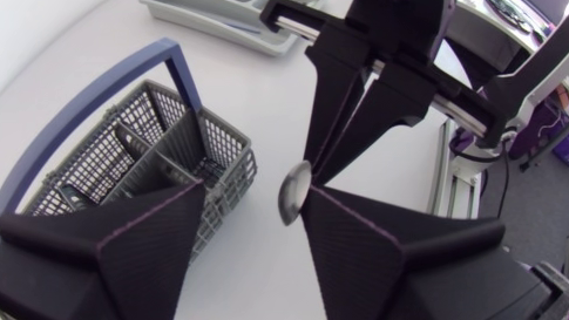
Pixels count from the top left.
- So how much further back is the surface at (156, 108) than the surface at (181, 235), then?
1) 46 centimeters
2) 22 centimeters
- 2)
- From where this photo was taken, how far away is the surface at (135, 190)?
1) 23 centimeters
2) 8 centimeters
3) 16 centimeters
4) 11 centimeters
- 1)
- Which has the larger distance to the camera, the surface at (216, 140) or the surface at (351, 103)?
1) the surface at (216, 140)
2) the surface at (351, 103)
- 1)
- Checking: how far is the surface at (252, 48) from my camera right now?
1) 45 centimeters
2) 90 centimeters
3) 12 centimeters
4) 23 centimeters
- 1)
